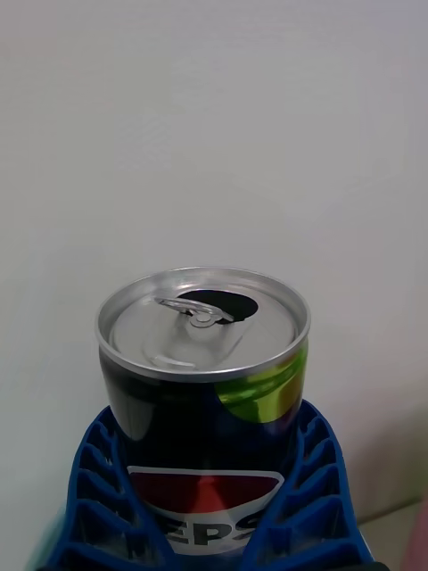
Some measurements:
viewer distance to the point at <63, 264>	7.3 in.
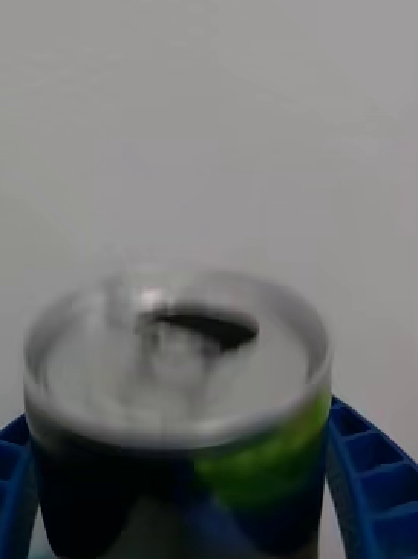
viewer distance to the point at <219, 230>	8.3 in.
